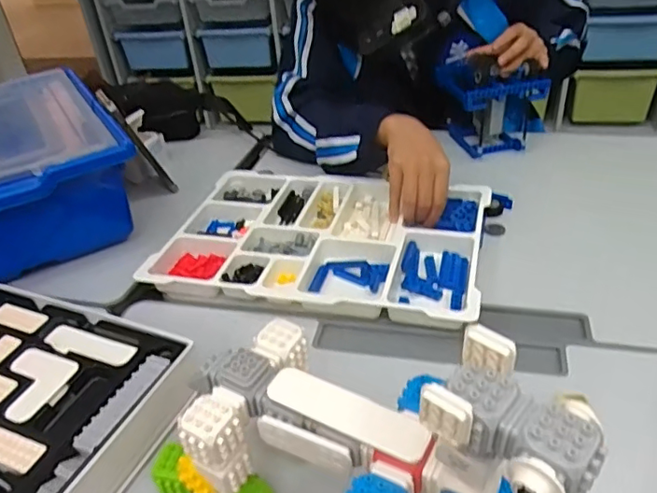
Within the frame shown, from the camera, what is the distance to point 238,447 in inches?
15.25

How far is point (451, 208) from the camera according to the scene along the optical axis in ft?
2.416

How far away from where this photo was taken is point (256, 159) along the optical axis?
0.979 m

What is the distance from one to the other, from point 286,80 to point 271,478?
2.212ft

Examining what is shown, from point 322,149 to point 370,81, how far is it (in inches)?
10.16

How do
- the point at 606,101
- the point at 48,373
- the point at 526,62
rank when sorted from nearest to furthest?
the point at 48,373 < the point at 526,62 < the point at 606,101

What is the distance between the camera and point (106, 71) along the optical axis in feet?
7.698

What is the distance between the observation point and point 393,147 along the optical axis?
2.319 feet

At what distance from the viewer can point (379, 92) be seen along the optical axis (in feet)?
3.375

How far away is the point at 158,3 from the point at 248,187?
69.18 inches

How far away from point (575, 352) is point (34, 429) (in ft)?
1.594

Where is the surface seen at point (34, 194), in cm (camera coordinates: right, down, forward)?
(-33.4, -5.9, 64.8)

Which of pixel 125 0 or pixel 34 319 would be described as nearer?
pixel 34 319

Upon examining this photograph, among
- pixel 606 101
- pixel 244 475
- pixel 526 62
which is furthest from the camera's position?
pixel 606 101

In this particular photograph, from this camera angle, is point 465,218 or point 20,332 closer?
point 20,332

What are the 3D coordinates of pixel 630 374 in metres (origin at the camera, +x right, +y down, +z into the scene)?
(0.269, 0.114, 0.509)

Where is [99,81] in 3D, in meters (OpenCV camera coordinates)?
(-0.408, -0.294, 1.016)

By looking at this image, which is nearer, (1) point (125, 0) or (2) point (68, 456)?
(2) point (68, 456)

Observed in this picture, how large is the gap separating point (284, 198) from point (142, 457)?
1.356 feet

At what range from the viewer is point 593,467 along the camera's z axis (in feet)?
0.824

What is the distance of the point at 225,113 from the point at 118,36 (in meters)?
1.558

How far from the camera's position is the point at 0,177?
2.065ft

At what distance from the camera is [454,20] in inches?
38.35
